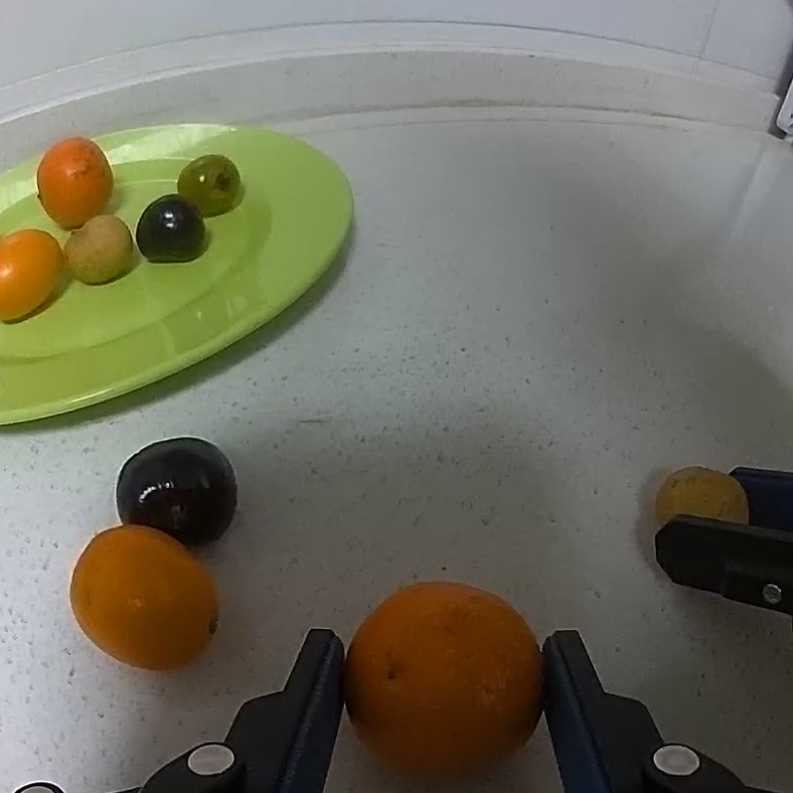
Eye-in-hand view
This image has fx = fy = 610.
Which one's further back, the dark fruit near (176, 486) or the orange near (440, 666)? The dark fruit
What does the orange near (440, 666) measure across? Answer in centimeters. ~3.6 centimeters
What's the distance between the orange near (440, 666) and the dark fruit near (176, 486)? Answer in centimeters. ~7.6 centimeters
